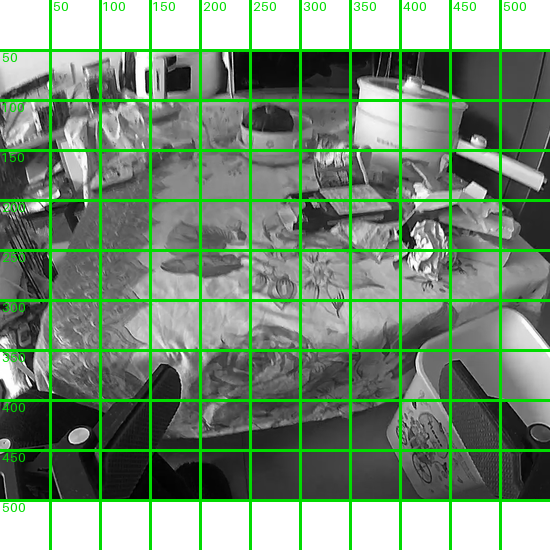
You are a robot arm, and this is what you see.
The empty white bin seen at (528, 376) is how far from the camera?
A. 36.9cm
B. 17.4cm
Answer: A.
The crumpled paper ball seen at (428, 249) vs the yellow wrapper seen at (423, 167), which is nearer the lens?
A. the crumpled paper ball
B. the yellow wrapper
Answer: A.
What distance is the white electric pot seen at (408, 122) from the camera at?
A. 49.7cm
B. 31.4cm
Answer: A.
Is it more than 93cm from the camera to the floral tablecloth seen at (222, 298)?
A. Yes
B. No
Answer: B.
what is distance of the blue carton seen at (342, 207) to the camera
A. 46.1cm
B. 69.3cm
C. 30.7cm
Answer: A.
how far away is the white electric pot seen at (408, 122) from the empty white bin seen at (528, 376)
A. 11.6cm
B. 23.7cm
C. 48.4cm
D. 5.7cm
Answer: C.
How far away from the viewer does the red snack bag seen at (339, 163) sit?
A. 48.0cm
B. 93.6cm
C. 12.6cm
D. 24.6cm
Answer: A.
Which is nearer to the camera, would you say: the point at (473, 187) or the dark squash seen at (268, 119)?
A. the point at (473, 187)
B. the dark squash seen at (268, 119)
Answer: A.
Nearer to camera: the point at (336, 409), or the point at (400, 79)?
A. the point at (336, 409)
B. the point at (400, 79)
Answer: A.
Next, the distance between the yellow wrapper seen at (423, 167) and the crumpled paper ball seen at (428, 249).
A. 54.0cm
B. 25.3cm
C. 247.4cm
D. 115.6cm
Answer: B.
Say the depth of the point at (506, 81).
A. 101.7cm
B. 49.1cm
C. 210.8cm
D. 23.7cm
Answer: B.
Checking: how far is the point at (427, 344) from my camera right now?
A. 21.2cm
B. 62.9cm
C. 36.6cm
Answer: C.
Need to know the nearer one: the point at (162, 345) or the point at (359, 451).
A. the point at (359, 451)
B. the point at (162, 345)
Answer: B.
